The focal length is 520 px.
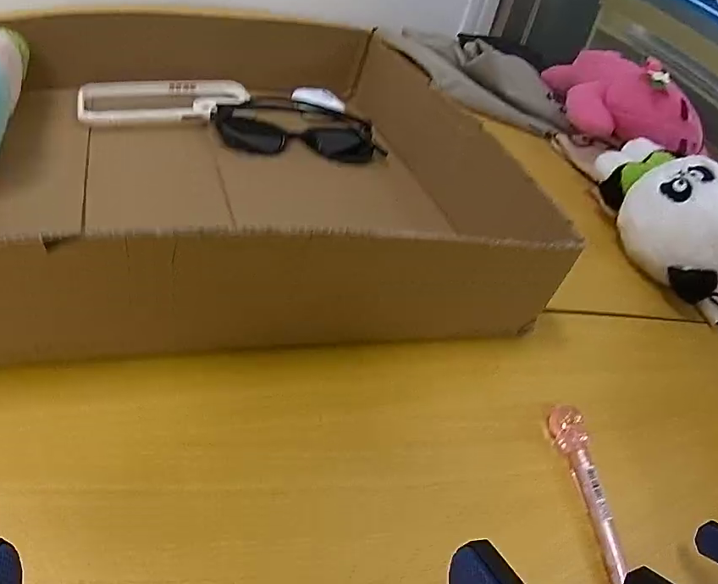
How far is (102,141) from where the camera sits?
1.137 ft

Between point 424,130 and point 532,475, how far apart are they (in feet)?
0.939

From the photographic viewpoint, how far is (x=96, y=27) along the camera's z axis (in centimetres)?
38.4

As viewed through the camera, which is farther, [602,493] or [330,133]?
[330,133]

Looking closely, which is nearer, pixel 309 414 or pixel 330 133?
pixel 309 414

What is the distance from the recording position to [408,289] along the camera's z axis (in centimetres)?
24.3

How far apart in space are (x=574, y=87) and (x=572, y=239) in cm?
50.3

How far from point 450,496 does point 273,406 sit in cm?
9.2

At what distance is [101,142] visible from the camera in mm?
346

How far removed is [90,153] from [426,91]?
10.66 inches

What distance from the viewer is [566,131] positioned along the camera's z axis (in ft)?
2.415

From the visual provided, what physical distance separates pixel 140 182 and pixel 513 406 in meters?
0.270

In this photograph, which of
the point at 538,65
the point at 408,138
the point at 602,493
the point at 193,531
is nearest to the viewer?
the point at 193,531

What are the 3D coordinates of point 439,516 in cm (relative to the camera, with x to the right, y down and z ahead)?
(3.9, 9.6, 21.4)

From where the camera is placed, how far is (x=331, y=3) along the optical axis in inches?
35.78

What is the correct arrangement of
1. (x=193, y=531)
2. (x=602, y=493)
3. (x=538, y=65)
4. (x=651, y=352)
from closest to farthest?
(x=193, y=531), (x=602, y=493), (x=651, y=352), (x=538, y=65)

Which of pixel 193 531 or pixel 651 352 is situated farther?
pixel 651 352

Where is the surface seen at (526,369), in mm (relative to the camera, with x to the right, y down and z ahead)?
(104, 43, 308)

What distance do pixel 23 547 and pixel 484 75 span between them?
2.544ft

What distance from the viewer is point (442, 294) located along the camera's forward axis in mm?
257

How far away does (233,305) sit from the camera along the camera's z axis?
213mm

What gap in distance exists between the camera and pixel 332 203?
0.363 metres

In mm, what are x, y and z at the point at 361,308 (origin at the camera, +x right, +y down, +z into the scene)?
(1, 8, 246)
